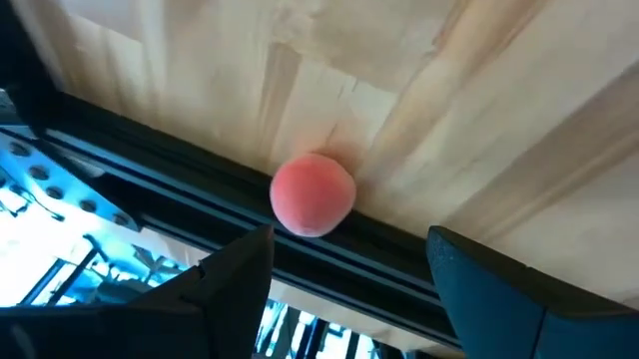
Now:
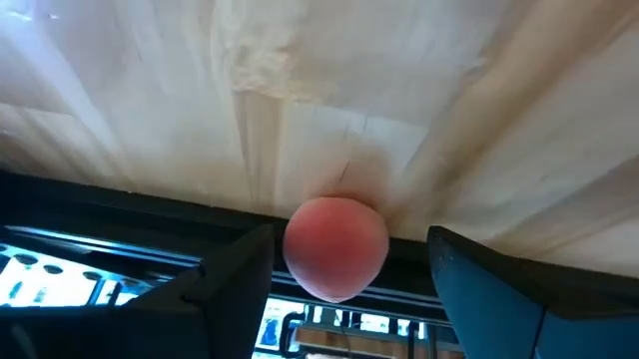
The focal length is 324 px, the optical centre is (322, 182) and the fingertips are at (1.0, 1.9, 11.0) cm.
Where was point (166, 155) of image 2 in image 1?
[199, 95]
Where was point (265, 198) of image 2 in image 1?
[263, 153]
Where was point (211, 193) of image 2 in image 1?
[221, 140]
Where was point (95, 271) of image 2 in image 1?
[94, 200]
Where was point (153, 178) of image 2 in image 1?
[179, 116]
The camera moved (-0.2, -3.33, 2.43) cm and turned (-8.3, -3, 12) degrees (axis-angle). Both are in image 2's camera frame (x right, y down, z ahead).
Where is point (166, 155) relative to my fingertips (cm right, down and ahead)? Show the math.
Match in image 1: (199, 95)
Lens distortion: small
Without the rotation = (199, 95) rotated by (8.3, 3, -12) degrees = (192, 72)
Parallax in y = 72 - 155 = -83 px
Pixels from centre = 72 - 182 = -110 px
Depth = (focal length * move down - pixels from centre * move ahead) / parallax = (324 * (-3.33) - (-110) * 2.43) / (-83) = (-1078.92 - (-267.3)) / (-83) = -811.62 / (-83) = 9.8 cm
Right of the camera = (x - centre x) * depth / focal length = (166 - 322) * 9.8 / 324 = -4.7 cm
Down from the camera = (y - centre y) * depth / focal length = (155 - 182) * 9.8 / 324 = -0.8 cm
Offset = (right, down, depth) - fingertips = (-4.7, -0.8, 9.8) - (1.0, 1.9, 11.0) = (-5.7, -2.7, -1.2) cm
Would the fingertips close on that exact spot? no
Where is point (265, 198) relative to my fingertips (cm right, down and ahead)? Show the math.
Match in image 1: (263, 153)
Lens distortion: small
Without the rotation = (263, 153) rotated by (8.3, 3, -12) degrees = (270, 117)
Parallax in y = 117 - 198 = -81 px
Pixels from centre = 117 - 182 = -65 px
Depth = (focal length * move down - pixels from centre * move ahead) / parallax = (324 * (-3.33) - (-65) * 2.43) / (-81) = (-1078.92 - (-157.95)) / (-81) = -920.97 / (-81) = 11.4 cm
Right of the camera = (x - centre x) * depth / focal length = (265 - 322) * 11.4 / 324 = -2.0 cm
Down from the camera = (y - centre y) * depth / focal length = (198 - 182) * 11.4 / 324 = 0.6 cm
Offset = (right, down, depth) - fingertips = (-2.0, 0.6, 11.4) - (1.0, 1.9, 11.0) = (-3.0, -1.3, 0.4) cm
Would the fingertips close on that exact spot? maybe
